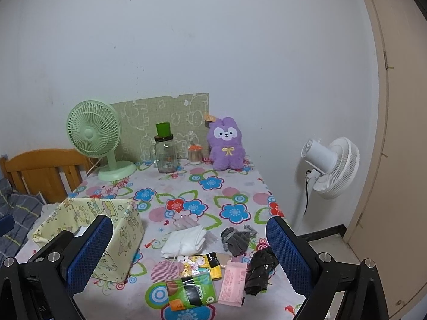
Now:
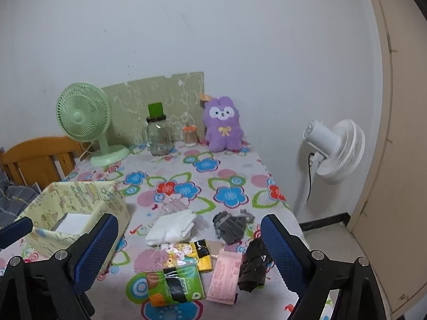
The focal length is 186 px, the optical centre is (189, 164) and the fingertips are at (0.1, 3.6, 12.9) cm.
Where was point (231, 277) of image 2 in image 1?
[239, 283]
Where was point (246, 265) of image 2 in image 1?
[251, 273]
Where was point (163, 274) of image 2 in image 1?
[181, 282]
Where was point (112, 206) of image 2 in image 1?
[131, 222]
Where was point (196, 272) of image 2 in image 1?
[209, 279]
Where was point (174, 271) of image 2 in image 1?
[191, 279]
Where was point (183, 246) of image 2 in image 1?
[197, 258]
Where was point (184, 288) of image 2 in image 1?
[200, 294]
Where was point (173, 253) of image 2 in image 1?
[188, 264]
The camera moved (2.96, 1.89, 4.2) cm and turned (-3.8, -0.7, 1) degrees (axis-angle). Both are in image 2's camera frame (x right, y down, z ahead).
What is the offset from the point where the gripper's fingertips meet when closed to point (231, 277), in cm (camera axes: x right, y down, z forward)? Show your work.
Match in image 1: (239, 283)
Lens distortion: too large to triangulate
Estimated depth ≈ 23.3 cm
Right of the camera ≈ 6.3 cm
Down from the camera ≈ 16.6 cm
From the fingertips = (right, down, depth) − fingertips = (6.3, 16.6, 23.3) − (0.1, 3.6, 12.9) = (6.2, 13.0, 10.4) cm
Between the fingers? no
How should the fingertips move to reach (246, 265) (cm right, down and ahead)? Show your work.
Match in image 1: (251, 273)
Lens distortion: too large to triangulate
Estimated depth ≈ 23.7 cm
Right of the camera ≈ 8.5 cm
Down from the camera ≈ 15.0 cm
From the fingertips = (right, down, depth) − fingertips = (8.5, 15.0, 23.7) − (0.1, 3.6, 12.9) = (8.4, 11.4, 10.8) cm
Between the fingers? no
